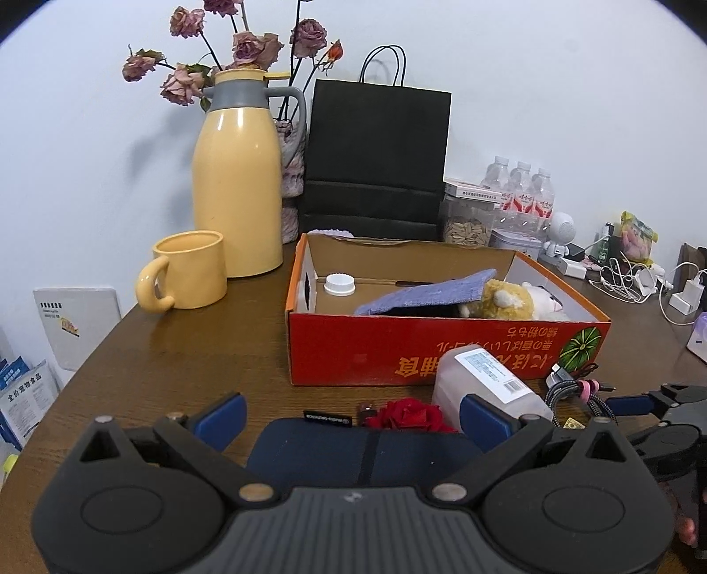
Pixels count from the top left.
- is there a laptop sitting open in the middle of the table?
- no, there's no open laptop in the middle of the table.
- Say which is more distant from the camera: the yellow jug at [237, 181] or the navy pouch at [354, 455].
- The yellow jug.
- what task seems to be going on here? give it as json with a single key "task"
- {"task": "sorting or tidying items on a table"}
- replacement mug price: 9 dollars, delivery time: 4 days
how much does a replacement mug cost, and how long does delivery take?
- a replacement mug costs 9 dollars and delivery takes 4 days.
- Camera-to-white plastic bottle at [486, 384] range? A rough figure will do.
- Approx. 19 cm.
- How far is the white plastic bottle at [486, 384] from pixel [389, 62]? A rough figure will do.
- Approx. 68 cm.
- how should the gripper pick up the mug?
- by the handle, keeping it upright
